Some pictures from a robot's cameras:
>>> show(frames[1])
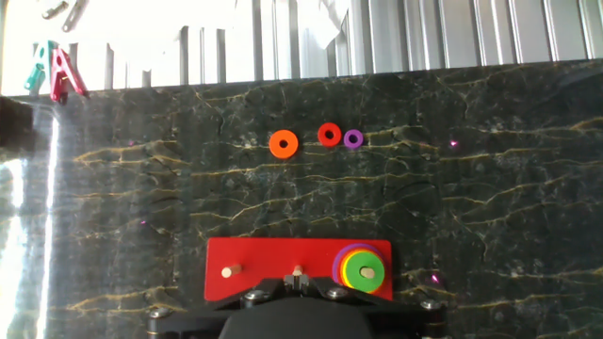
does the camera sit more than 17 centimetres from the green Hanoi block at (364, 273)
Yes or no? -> Yes.
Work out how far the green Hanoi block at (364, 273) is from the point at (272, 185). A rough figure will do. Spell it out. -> Thirteen centimetres.
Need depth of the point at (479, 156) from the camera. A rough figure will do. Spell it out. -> Forty-four centimetres.
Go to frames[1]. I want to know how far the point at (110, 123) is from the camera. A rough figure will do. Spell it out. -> Forty-five centimetres.
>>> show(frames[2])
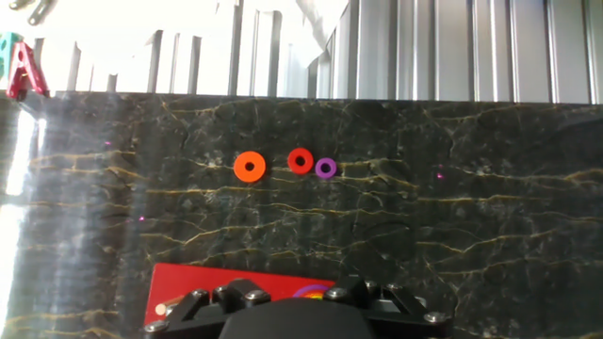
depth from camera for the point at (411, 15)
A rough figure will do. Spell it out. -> Forty-four centimetres.
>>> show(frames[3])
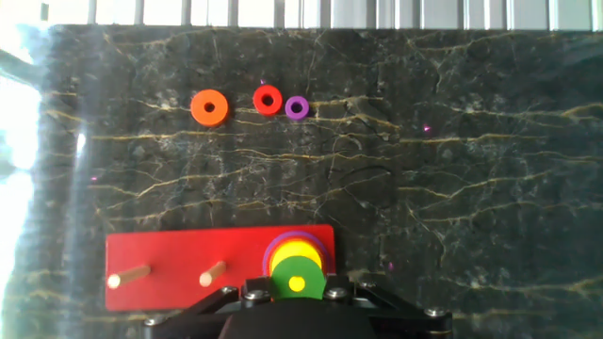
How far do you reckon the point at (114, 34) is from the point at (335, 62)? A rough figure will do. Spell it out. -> Nineteen centimetres.
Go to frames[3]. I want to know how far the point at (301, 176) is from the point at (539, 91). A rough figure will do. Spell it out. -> Twenty-two centimetres.
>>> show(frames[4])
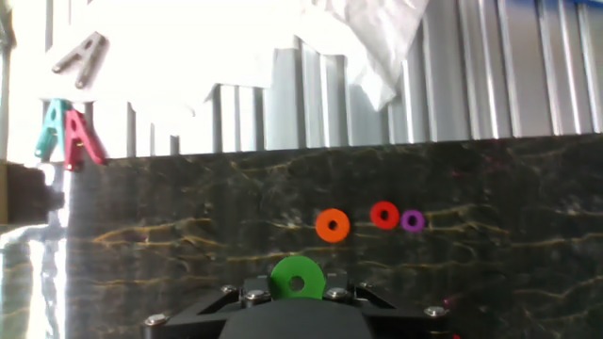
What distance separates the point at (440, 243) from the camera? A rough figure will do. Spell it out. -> Thirty-nine centimetres.
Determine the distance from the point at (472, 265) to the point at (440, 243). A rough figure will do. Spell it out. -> Three centimetres.
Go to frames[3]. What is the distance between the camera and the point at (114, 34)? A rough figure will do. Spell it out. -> Thirty-six centimetres.
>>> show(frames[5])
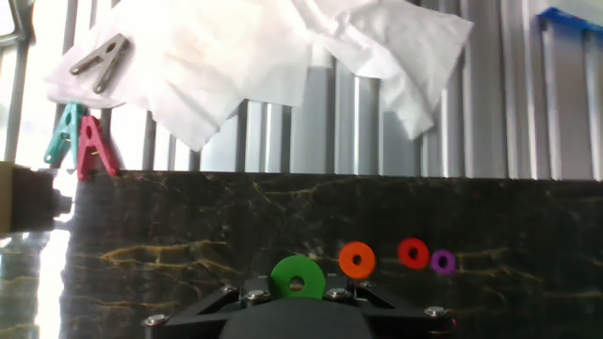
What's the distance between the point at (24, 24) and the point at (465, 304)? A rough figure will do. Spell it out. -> Forty-six centimetres.
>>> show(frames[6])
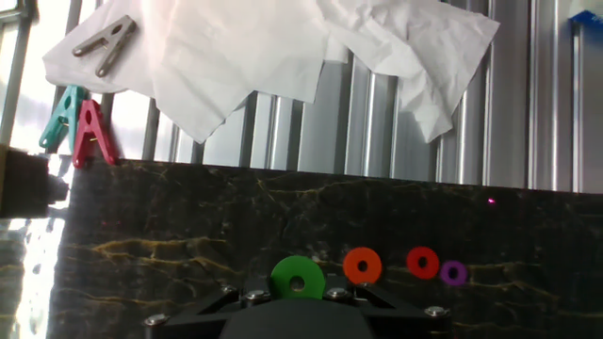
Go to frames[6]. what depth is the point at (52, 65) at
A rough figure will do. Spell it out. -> Thirty-six centimetres.
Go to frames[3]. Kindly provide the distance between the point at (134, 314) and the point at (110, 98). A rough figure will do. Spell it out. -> Eighteen centimetres.
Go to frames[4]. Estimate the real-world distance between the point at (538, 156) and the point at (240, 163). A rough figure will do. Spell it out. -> Twenty-eight centimetres.
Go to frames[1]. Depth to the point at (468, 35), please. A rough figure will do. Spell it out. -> Forty-seven centimetres.
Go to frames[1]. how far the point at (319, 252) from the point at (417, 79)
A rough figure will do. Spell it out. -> Twenty-one centimetres.
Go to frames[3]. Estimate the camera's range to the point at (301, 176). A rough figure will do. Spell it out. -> Thirty-six centimetres.
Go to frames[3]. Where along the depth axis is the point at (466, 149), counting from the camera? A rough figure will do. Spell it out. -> Thirty-six centimetres.
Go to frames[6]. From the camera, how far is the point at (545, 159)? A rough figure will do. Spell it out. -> Thirty-six centimetres.
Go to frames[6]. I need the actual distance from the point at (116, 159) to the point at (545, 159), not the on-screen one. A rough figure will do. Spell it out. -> Thirty-six centimetres.
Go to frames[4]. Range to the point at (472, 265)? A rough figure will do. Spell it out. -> Thirty-nine centimetres.
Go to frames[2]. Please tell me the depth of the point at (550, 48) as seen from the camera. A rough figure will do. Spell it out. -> Forty-four centimetres.
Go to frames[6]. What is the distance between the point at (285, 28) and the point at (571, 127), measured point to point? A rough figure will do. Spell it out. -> Twenty-six centimetres.
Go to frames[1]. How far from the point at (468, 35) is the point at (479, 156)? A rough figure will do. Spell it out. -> Fourteen centimetres.
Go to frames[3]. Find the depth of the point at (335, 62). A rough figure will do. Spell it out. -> Thirty-seven centimetres.
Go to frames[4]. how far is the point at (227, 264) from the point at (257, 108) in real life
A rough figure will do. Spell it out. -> Fifteen centimetres.
